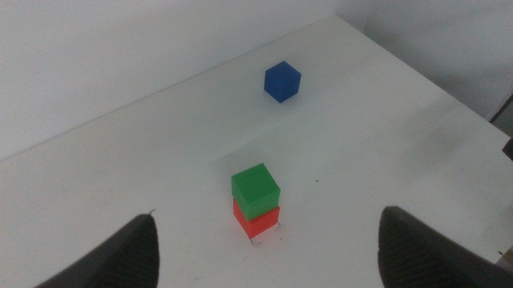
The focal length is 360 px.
Relative to the gripper, how far over to the left or right is the green cube?
Answer: Left: 5mm.
If the hand keeps moving straight where it points, how far until the fingertips are level with the green cube?
(A) 227mm
(B) 330mm
(C) 155mm
(D) 107mm
Answer: (B) 330mm
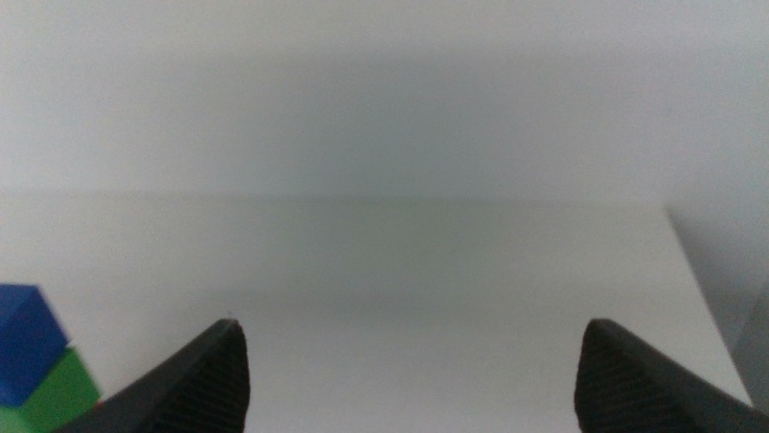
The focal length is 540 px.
Relative to the gripper, how far over to the left or right is the blue cube near [33, 340]?
(A) right: 216mm
(B) left: 216mm
Answer: (B) left: 216mm
If the hand keeps moving straight where it points, how far until the fingertips are level with the green cube near [65, 396]?
(A) 185mm
(B) 326mm
Answer: (A) 185mm
